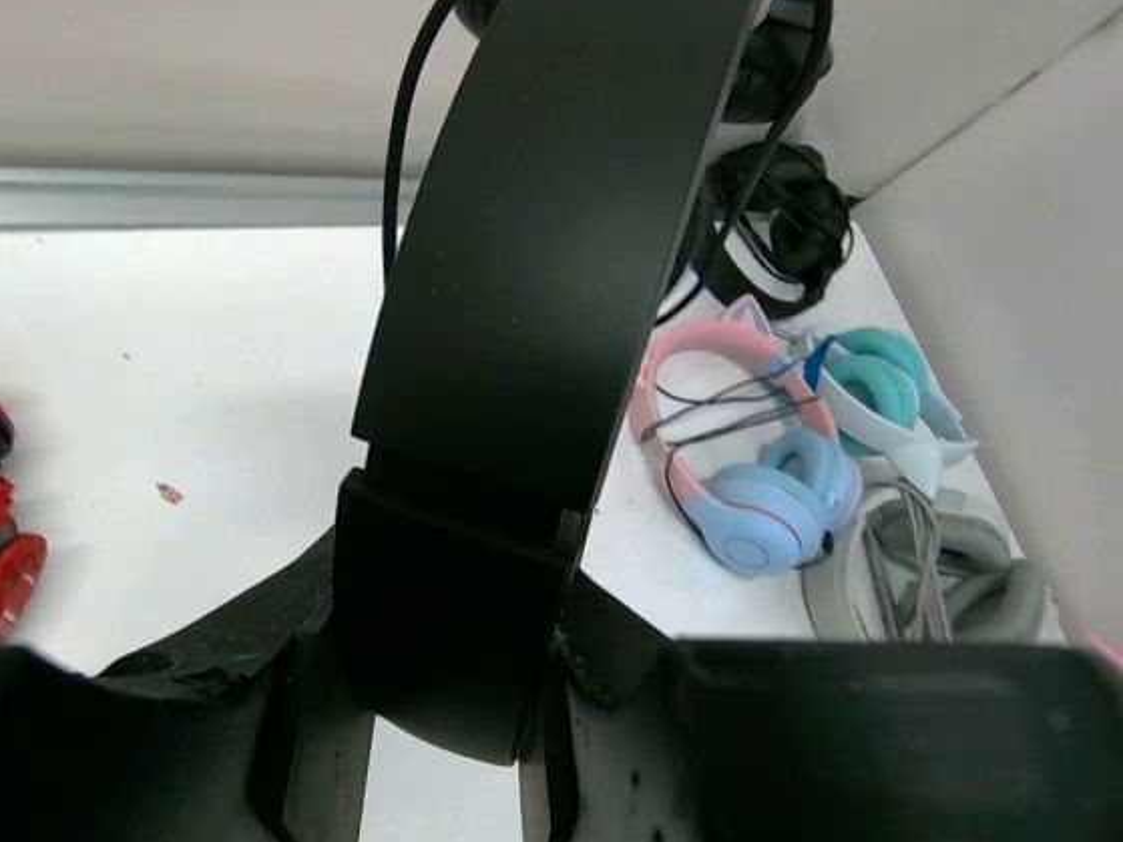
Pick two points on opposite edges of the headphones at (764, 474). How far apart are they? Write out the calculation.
True size: about 20.2 cm
Edges: (667, 331), (818, 554)
Size in the image = sqrt((818 - 667)^2 + (554 - 331)^2) = 269 px
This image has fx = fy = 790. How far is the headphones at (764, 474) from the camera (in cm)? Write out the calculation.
Distance from the camera = focal length * true size / size in the image = 790 * 20.2 / 269 = 59.3 cm
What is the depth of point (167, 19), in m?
0.413
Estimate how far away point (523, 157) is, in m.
0.067
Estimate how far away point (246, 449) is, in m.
0.463
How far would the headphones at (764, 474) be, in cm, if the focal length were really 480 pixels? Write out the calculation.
Distance from the camera = focal length * true size / size in the image = 480 * 20.2 / 269 = 36.0 cm
